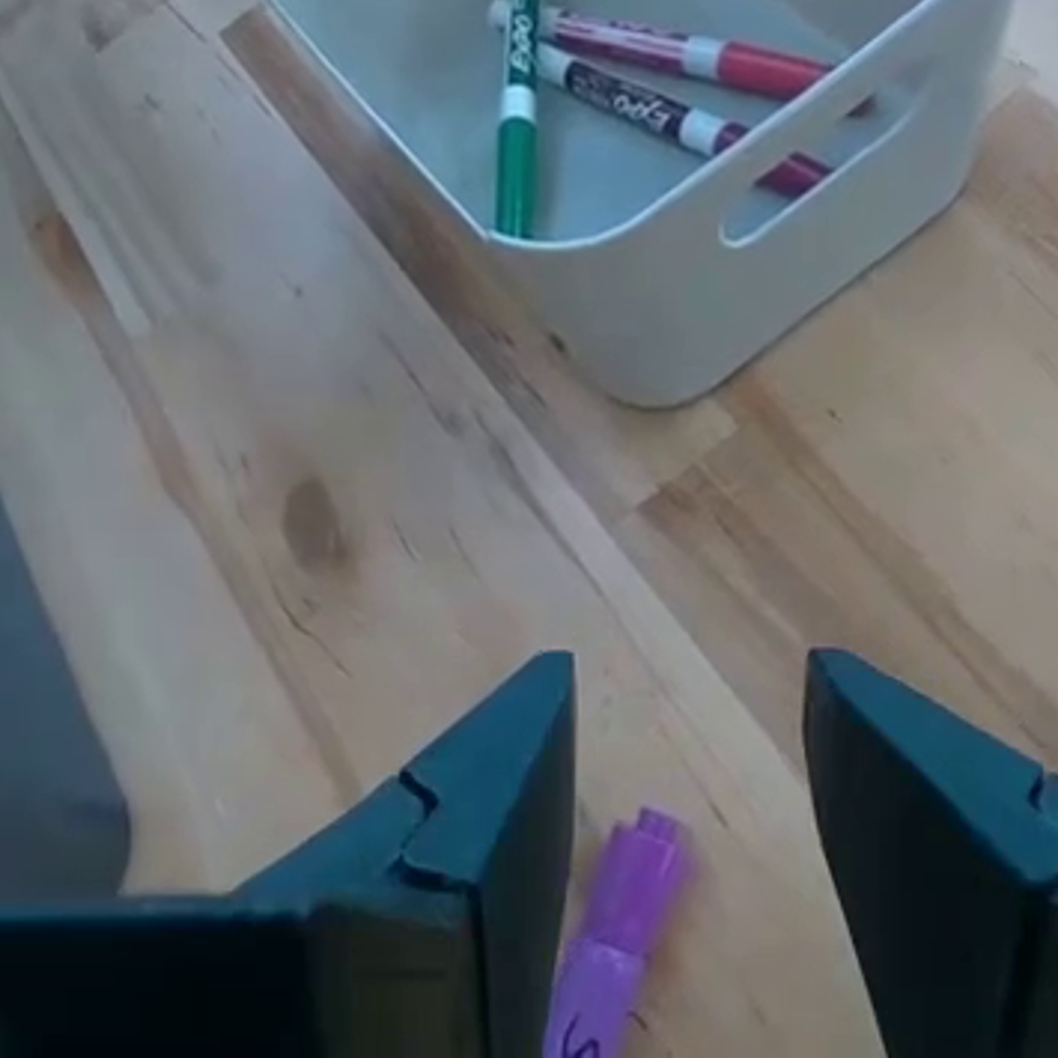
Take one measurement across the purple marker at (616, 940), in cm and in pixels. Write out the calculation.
True span: about 1.5 cm
Endpoints: (581, 926), (648, 953)
Span in pixels = sqrt((648 - 581)^2 + (953 - 926)^2) = 72 px
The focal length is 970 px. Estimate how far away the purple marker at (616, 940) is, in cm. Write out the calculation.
Depth = focal length * true span / span in pixels = 970 * 1.5 / 72 = 20.2 cm
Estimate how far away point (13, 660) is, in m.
0.26
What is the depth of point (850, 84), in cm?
18.9
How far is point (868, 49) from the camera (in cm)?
18.6
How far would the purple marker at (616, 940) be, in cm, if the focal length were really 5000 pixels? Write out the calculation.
Depth = focal length * true span / span in pixels = 5000 * 1.5 / 72 = 104.2 cm
